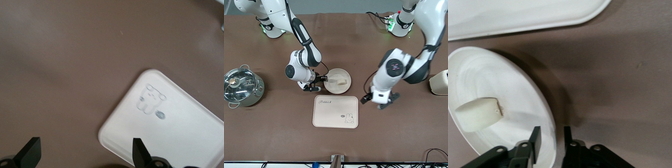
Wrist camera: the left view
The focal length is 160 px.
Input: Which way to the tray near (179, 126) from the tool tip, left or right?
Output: right
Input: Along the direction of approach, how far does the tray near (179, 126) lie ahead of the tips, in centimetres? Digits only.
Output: 21.9
